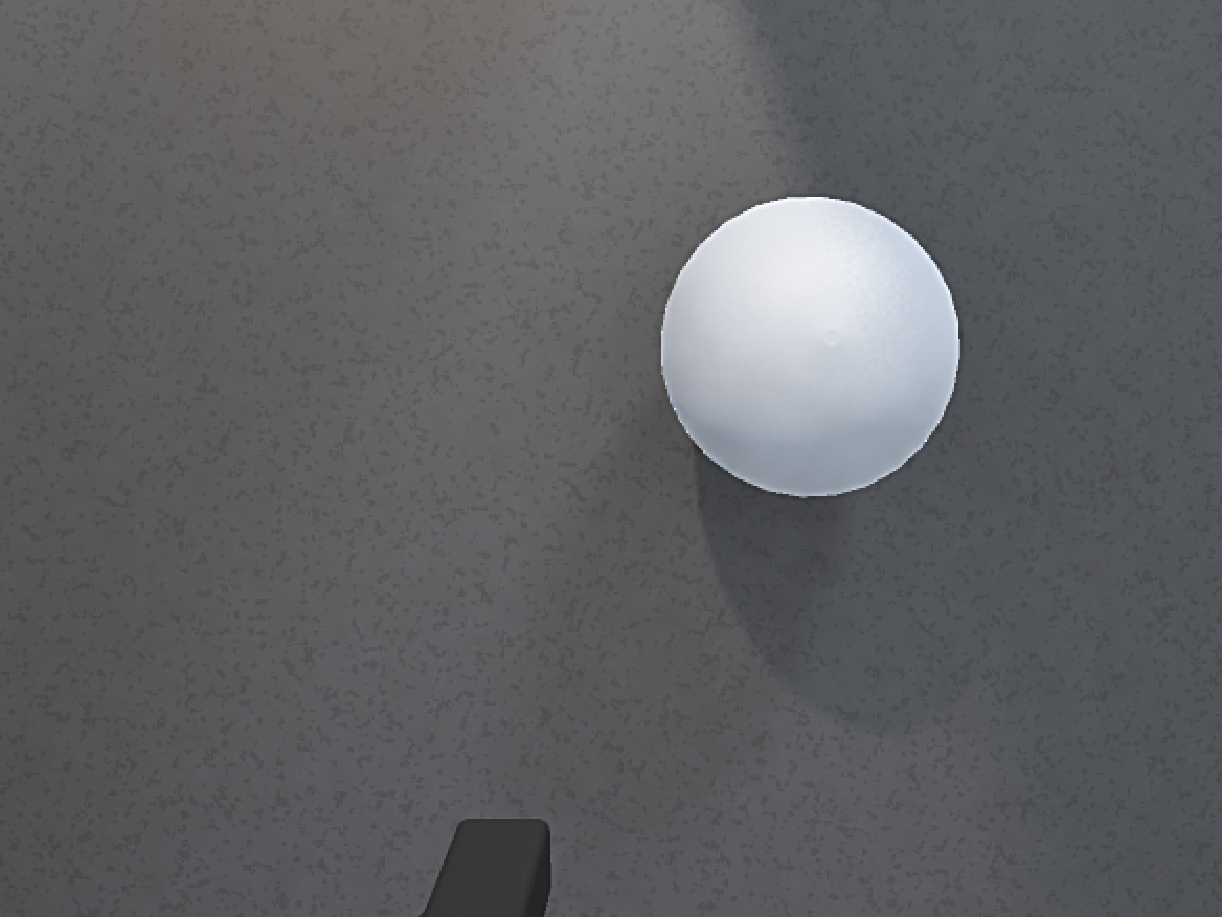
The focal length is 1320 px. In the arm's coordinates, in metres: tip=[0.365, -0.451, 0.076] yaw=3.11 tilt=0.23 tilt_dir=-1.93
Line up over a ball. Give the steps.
Ball: at (810, 346)
Going straight down, the gripper lands at: (753, 598)
Offset right in the picture ≈ 0.005 m
Offset up in the picture ≈ 0.050 m
Picture right, in the arm's axes = (cos(yaw), sin(yaw)) = (cos(3.11), sin(3.11)) = (-1.000, 0.032)
Picture up, in the arm's axes = (-sin(yaw), cos(yaw)) = (-0.032, -1.000)
Move = offset right * picture right + offset up * picture up = 0.005 * (-1.000, 0.032) + 0.050 * (-0.032, -1.000) = (-0.007, -0.050) m
New position = tip + move = (0.365, -0.451) + (-0.007, -0.050) = (0.358, -0.501) m
Distance to move = sqrt((-0.007)^2 + (-0.050)^2) = 0.050 m
Already lined up (within 0.02 m)? 0.050 >= 0.02, so no
